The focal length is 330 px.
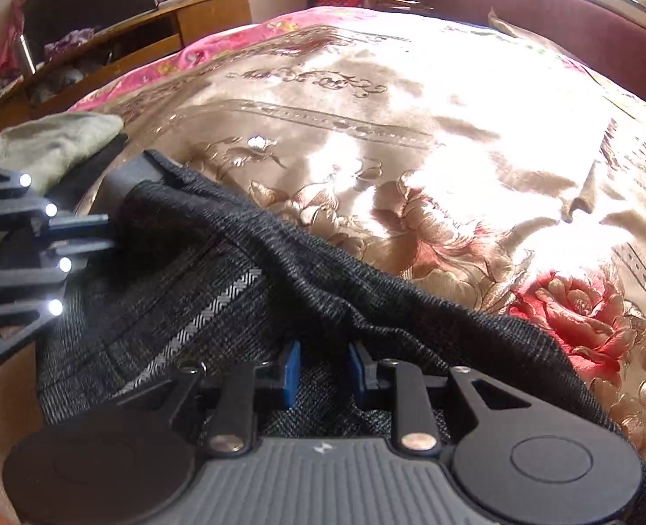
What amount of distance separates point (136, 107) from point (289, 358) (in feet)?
1.764

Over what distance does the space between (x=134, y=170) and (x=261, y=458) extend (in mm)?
223

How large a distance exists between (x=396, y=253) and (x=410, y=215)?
36 millimetres

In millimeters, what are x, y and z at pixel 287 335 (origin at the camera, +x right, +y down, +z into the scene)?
(-17, 34, 152)

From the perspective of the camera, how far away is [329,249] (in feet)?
0.583

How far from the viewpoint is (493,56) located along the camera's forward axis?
49.4cm

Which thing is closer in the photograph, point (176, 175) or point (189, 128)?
point (176, 175)

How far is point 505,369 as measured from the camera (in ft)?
0.419

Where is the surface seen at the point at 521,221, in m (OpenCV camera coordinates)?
(0.143, -0.030, 0.203)

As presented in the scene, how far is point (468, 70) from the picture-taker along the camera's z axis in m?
0.410

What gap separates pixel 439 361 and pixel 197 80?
17.48 inches

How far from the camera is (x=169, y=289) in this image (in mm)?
153

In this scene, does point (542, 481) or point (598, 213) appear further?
point (598, 213)

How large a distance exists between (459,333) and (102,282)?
0.207m

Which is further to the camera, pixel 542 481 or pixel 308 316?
pixel 308 316

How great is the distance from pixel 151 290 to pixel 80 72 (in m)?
1.233

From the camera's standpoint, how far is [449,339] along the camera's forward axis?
14.2 cm

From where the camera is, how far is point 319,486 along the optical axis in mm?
42

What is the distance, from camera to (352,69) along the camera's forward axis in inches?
15.32

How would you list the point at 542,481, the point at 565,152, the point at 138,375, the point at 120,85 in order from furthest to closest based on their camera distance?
the point at 120,85 > the point at 565,152 > the point at 138,375 > the point at 542,481

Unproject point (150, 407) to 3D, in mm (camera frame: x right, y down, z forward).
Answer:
(-43, 35, 67)

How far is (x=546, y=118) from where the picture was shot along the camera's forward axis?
0.305 m

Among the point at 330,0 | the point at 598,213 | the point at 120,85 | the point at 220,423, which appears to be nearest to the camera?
the point at 220,423
